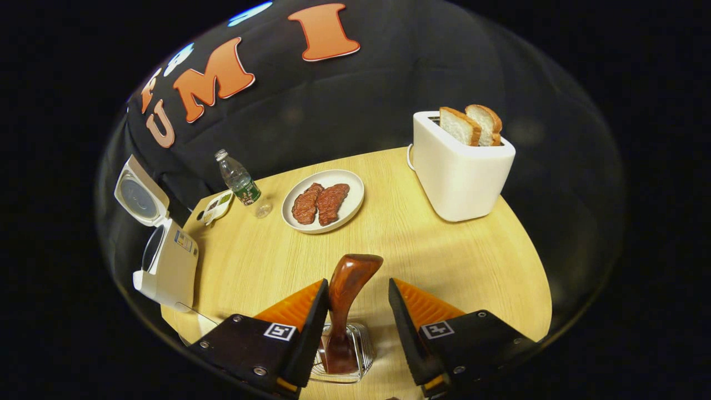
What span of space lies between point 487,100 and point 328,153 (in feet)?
2.070

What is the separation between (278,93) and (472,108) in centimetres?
50.5

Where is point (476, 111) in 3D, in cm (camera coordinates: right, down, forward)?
(19.3, -16.9, 20.4)

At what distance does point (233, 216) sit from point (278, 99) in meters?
0.445

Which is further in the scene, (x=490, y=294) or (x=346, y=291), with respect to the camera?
(x=490, y=294)

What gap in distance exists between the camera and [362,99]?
44.3cm

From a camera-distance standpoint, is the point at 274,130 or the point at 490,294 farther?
the point at 274,130

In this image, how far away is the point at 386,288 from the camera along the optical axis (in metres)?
0.241

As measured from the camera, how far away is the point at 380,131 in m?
0.530

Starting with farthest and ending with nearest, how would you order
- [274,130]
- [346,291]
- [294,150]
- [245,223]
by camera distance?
[294,150], [274,130], [245,223], [346,291]

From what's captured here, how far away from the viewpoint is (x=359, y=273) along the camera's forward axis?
10.9 centimetres

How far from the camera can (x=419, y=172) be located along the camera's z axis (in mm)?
381

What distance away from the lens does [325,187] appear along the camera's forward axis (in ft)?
1.503

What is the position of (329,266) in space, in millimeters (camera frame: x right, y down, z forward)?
(-49, 125, 292)

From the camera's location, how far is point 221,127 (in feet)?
1.465

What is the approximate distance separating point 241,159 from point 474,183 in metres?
0.731

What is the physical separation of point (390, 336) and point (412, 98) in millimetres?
641

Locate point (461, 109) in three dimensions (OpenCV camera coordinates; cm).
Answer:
(35.3, -36.0, 44.6)

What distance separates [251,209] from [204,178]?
502 millimetres

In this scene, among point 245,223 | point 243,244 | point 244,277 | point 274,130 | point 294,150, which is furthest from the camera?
point 294,150

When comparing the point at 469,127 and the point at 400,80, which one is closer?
the point at 469,127

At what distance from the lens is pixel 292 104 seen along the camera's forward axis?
43.5 cm

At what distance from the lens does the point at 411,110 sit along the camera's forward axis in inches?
18.51
